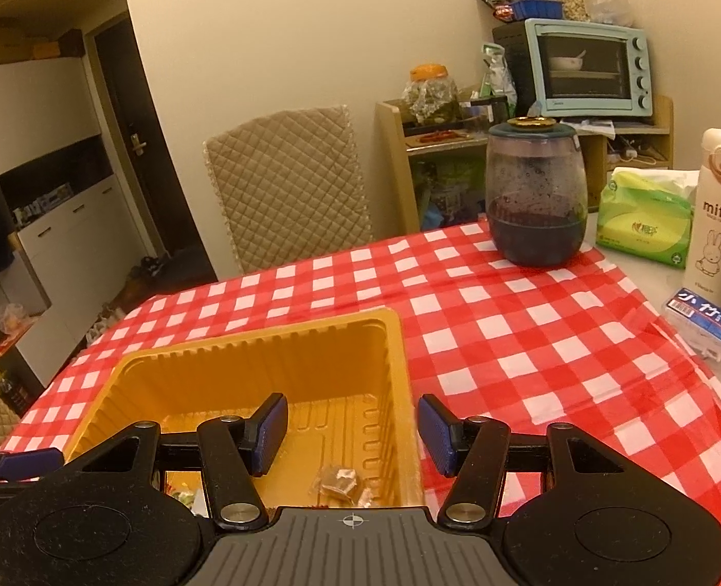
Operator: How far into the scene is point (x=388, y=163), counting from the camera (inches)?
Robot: About 47.2in from the camera.
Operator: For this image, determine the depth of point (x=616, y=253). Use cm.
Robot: Its depth is about 42.1cm.
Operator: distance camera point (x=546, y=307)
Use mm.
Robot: That's 361mm.
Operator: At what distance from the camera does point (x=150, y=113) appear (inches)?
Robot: Somewhere near 98.1in.
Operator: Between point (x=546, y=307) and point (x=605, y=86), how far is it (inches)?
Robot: roughly 39.3in
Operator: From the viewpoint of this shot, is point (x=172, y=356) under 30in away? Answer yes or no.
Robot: yes
